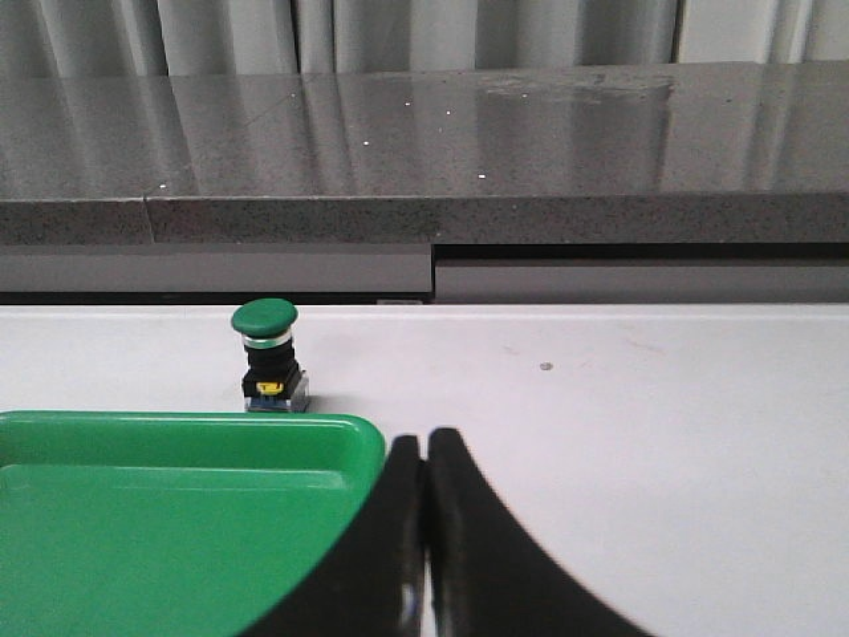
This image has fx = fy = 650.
Q: how far is the hand from the green button at the finger tips
A: roughly 28.6 centimetres
